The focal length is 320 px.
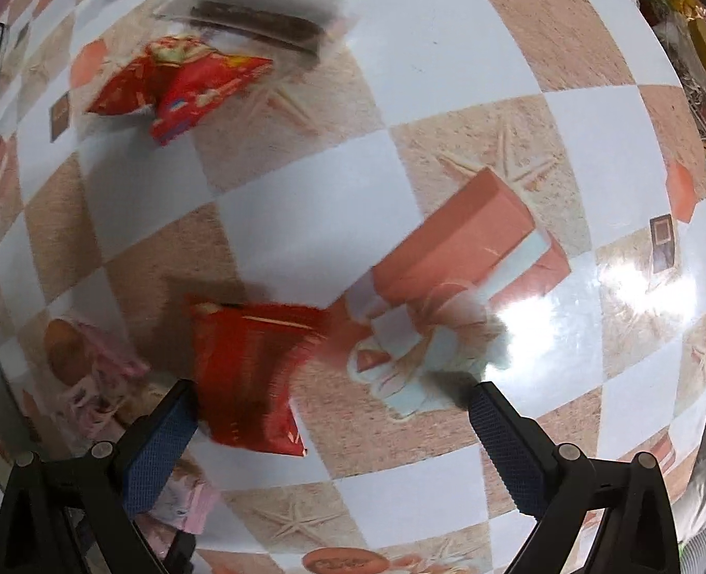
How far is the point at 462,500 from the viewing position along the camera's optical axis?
0.132 metres

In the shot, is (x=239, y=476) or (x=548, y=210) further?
(x=239, y=476)

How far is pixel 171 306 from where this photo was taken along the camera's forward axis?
12.1 centimetres

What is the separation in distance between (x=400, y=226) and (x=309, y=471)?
117 mm

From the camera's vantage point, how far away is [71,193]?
4.45 inches

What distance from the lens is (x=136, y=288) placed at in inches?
4.74

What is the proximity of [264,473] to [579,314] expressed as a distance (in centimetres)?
16.3

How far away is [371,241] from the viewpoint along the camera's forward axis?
11.2 centimetres

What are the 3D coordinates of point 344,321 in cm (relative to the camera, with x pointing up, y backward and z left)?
(-1.3, -11.8, 0.3)

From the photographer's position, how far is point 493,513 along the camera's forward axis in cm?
13.4

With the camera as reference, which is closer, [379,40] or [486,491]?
[379,40]

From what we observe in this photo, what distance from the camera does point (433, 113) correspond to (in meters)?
0.102

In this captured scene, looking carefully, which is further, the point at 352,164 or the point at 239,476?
the point at 239,476

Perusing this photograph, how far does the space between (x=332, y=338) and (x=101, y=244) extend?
11.9 centimetres

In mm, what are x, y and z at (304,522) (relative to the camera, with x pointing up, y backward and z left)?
(-131, -142, 25)

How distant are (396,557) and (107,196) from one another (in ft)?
0.840

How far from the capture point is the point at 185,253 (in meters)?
0.116

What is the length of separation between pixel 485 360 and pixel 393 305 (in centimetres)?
4.4

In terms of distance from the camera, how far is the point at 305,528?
0.468ft

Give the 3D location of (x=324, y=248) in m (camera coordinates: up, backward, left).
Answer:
(0.014, -0.114, 0.010)

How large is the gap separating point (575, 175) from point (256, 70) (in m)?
0.130
